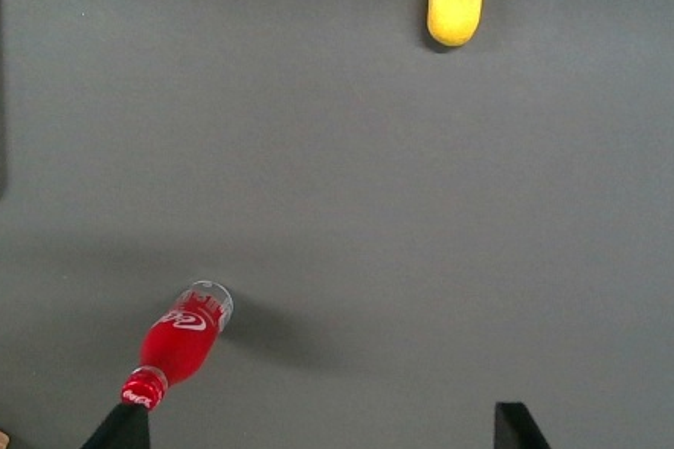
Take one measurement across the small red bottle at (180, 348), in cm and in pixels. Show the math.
Real span ≈ 5.0 cm
Opposite edges: (149, 330), (202, 361)
Span in pixels = sqrt((202 - 149)^2 + (361 - 330)^2) = 61 px
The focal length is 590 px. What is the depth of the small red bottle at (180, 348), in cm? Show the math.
Distance from the camera = focal length * real span / span in pixels = 590 * 5.0 / 61 = 48.4 cm
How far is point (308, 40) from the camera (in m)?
0.549
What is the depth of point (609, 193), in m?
0.579
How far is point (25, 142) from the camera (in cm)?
56.7
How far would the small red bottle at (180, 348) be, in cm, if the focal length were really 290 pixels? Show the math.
Distance from the camera = focal length * real span / span in pixels = 290 * 5.0 / 61 = 23.8 cm
